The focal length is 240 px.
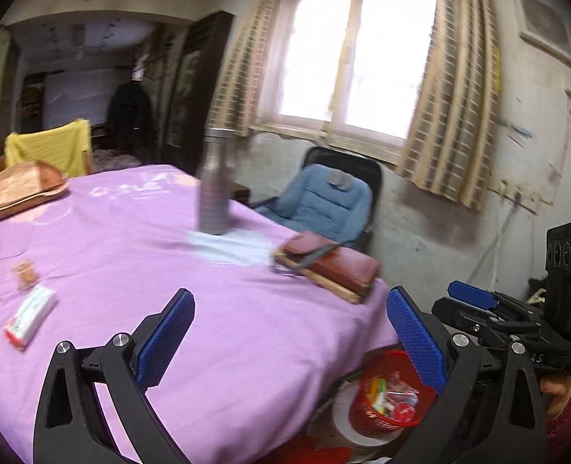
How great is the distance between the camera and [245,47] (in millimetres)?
1182

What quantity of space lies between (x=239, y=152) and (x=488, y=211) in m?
1.637

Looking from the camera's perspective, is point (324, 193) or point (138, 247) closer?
point (138, 247)

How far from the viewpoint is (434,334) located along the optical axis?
6.9cm

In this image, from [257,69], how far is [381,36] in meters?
0.804

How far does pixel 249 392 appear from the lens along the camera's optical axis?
0.191 meters

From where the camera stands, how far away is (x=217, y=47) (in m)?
1.426

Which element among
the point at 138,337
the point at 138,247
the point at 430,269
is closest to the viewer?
the point at 138,337

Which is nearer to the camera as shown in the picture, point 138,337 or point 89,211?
point 138,337

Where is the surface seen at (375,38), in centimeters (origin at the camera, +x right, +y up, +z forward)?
(48.3, 104.7, 89.9)

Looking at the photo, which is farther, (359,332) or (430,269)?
(430,269)

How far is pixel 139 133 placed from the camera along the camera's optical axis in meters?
2.030

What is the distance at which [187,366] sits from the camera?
20.7 cm

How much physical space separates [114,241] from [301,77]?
1405 mm

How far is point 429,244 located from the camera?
3.253ft

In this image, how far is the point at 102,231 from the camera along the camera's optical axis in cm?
38.8

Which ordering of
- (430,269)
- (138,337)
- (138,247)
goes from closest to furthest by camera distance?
(138,337) < (138,247) < (430,269)

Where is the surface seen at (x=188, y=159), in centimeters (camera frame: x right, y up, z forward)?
(-83.9, 61.5, 186.1)

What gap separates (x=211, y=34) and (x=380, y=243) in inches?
78.16

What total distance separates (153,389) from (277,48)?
179.9 centimetres

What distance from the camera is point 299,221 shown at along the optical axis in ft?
4.126

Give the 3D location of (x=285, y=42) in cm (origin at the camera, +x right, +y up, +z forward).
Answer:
(-1.1, 130.2, 125.7)

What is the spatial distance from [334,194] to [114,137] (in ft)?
7.900
